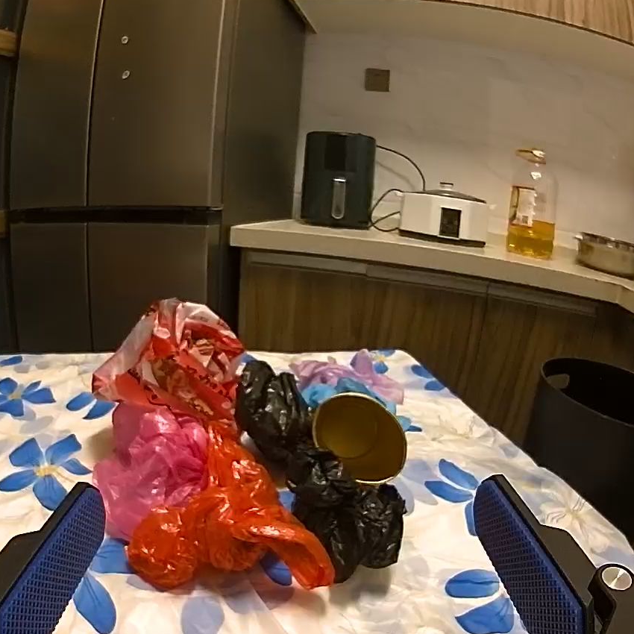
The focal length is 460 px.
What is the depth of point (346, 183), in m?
1.266
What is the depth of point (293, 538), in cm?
24.9
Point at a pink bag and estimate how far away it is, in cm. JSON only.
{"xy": [154, 460], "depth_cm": 30.1}
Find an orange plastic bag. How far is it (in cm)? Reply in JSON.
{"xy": [221, 527], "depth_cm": 25.7}
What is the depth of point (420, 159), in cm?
141.6
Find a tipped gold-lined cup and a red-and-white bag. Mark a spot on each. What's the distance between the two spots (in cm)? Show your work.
Tipped gold-lined cup: pixel (363, 438), depth: about 34.9 cm
Red-and-white bag: pixel (177, 363), depth: about 35.0 cm
Difference in the image plane: about 15.7 cm
Depth difference = 35.0 - 34.9 = 0.1 cm
Total distance = sqrt(difference in the image plane^2 + depth difference^2) = sqrt(15.7^2 + 0.1^2) = 15.7 cm
